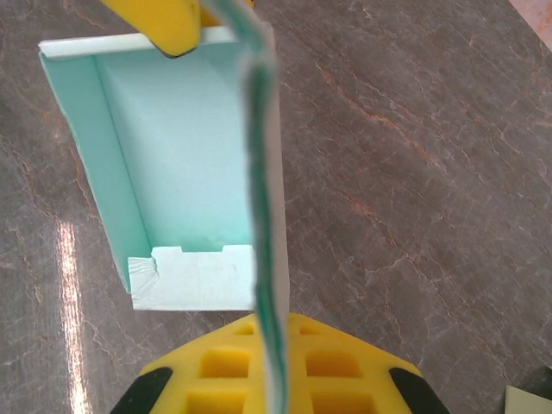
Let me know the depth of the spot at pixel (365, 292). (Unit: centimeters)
29.8 cm.
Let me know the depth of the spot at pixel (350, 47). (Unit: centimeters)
41.5 cm.
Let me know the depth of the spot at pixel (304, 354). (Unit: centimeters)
6.9 cm.
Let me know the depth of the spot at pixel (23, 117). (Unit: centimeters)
33.7 cm.
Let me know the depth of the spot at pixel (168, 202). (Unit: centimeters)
21.7 cm.
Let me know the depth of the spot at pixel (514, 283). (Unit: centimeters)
31.2 cm.
